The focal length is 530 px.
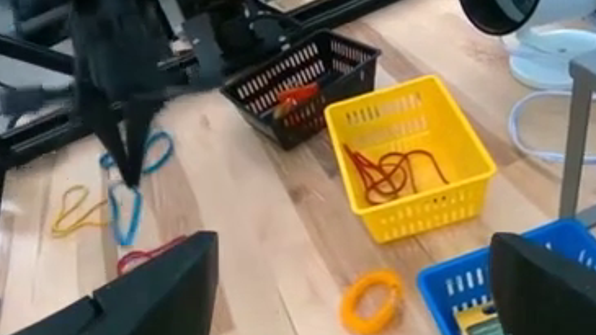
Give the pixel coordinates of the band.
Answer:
[144,160]

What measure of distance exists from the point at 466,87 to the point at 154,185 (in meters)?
0.37

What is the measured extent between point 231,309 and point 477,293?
0.655 ft

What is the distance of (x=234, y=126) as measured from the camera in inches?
25.60

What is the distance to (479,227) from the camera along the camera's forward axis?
435mm

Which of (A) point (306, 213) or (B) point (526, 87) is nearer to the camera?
(A) point (306, 213)

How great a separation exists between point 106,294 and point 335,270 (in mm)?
379

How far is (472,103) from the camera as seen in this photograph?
557mm

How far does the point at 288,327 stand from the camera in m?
0.42

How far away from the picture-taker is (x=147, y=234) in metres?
0.55

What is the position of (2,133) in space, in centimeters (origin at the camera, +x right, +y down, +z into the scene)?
(-41.9, -4.9, 75.3)

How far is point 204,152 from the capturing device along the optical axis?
625 millimetres

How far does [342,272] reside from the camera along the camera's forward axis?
44.1cm

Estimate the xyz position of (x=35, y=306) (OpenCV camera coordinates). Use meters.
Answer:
(-0.252, 0.133, 0.510)

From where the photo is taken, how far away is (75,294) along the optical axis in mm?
508

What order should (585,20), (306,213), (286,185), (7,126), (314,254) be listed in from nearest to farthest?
(314,254), (306,213), (286,185), (585,20), (7,126)

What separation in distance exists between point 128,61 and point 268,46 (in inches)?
13.82

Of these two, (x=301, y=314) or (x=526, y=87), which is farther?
(x=526, y=87)
